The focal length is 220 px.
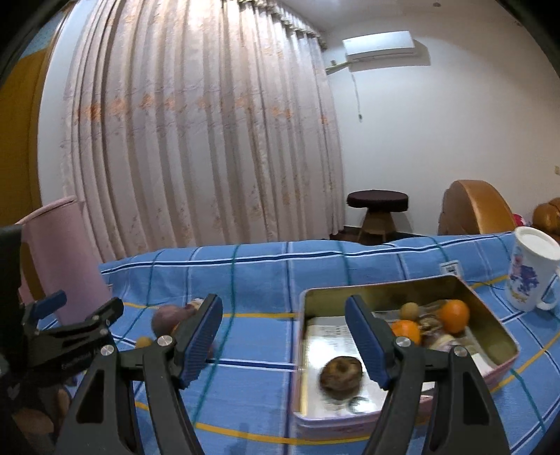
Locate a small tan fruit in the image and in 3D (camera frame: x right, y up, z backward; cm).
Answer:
(410, 309), at (14.0, -7.5, -19.7)

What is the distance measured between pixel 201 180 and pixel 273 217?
1.926 feet

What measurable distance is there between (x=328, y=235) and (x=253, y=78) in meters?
1.641

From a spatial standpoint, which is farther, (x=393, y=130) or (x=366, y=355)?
(x=393, y=130)

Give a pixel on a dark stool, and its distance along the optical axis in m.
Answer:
(378, 206), 1.731 m

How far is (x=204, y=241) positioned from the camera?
1.190 metres

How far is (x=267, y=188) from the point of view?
1413 mm

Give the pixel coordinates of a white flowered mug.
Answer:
[532, 273]

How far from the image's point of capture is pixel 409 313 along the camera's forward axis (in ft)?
0.637

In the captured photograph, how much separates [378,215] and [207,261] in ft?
5.992

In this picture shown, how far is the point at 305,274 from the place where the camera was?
0.273m

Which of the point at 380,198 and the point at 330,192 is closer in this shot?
the point at 380,198

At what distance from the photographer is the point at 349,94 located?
1.942 m

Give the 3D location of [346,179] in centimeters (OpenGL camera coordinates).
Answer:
(75.3, 72.4, -237.4)

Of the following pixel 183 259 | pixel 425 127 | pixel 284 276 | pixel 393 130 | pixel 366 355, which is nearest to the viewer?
pixel 366 355

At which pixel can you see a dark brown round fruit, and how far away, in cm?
(341, 378), 14.1 cm

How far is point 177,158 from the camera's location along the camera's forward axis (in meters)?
0.957

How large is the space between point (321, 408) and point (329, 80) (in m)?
2.799

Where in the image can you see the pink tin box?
(497, 329)

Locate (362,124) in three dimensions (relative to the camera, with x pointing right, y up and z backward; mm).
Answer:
(897, 1294, -2019)

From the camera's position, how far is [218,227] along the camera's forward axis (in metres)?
1.194

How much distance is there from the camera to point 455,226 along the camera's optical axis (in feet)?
3.797
